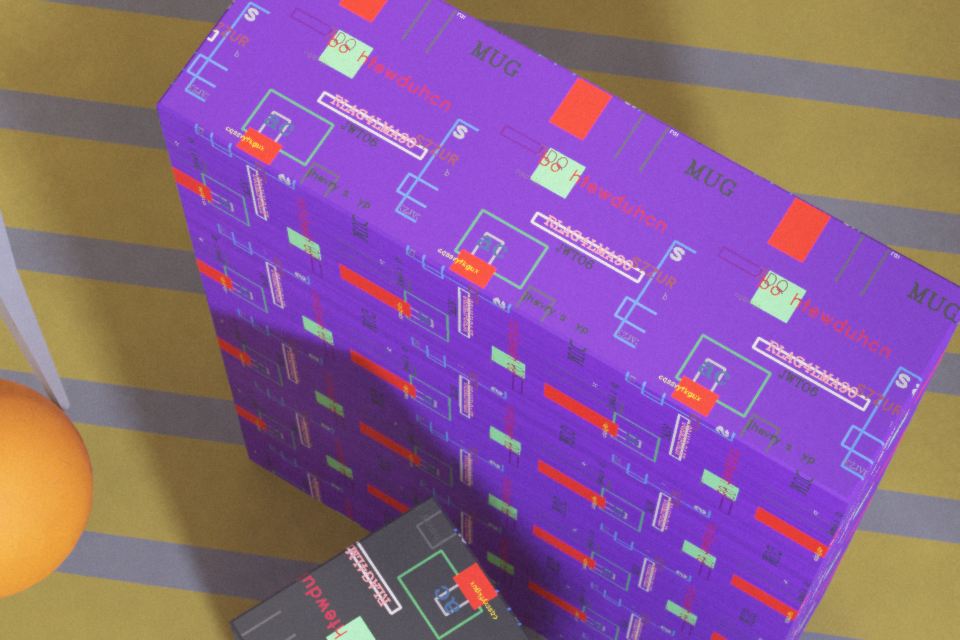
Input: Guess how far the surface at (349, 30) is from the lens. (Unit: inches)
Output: 24 in
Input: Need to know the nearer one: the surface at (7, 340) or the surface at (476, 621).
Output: the surface at (476, 621)
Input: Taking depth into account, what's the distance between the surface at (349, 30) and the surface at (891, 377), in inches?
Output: 6 in
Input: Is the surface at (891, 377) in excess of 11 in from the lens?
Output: yes
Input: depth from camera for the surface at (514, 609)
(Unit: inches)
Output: 33 in
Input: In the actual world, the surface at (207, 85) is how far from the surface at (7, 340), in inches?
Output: 12 in
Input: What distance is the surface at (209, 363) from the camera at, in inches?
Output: 35 in
